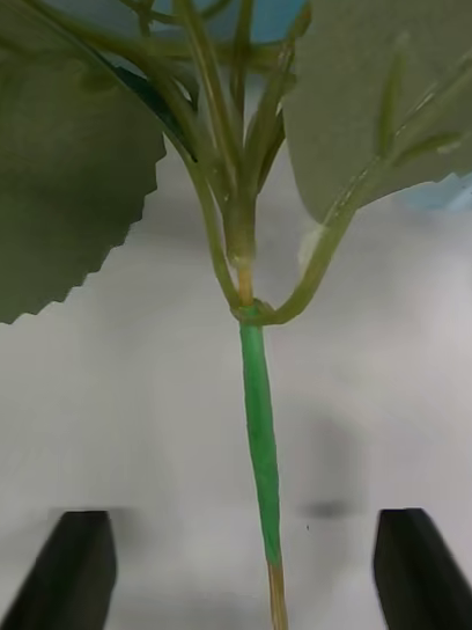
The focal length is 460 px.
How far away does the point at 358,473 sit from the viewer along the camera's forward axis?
0.111 m

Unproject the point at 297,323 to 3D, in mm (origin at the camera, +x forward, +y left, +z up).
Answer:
(105, -14, -2)

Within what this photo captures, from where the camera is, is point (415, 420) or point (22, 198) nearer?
point (22, 198)

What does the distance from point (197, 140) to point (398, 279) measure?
2.18 inches

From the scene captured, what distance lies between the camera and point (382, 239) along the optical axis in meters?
0.104

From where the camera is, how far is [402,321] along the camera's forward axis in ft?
0.351

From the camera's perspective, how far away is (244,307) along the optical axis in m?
0.097

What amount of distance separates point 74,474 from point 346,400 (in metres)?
0.064

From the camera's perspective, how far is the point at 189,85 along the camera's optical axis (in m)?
0.094

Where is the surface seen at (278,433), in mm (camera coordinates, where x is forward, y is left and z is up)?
(108, -10, -28)

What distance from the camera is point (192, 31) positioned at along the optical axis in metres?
0.091

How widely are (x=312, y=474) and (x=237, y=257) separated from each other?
5.5 centimetres

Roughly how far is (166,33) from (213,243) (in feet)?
0.147

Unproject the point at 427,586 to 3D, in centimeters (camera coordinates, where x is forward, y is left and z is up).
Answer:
(8.9, -3.7, -5.2)

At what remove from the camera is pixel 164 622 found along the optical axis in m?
0.110

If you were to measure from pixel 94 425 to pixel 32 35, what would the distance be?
8.1 centimetres

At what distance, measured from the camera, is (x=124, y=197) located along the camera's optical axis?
3.76 inches

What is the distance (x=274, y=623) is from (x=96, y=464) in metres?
0.060

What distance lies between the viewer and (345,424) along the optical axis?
10.9cm
